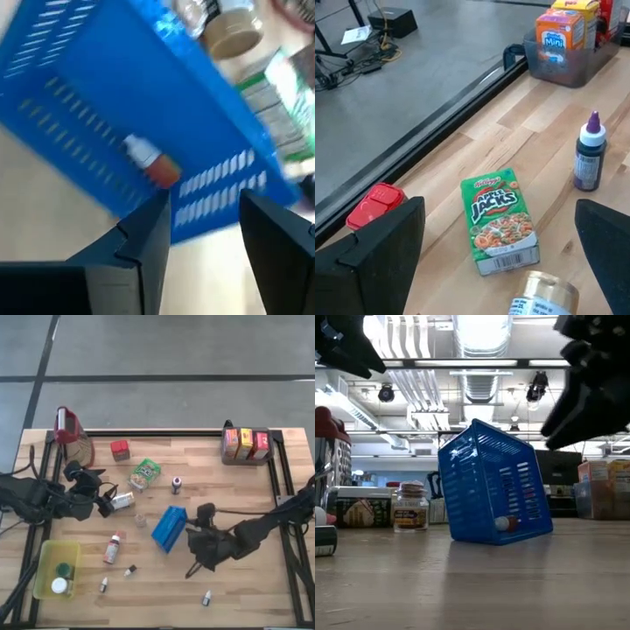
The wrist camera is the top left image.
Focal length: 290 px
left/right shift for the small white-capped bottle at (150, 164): left by 0.035 m
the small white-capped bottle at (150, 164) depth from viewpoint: 0.207 m
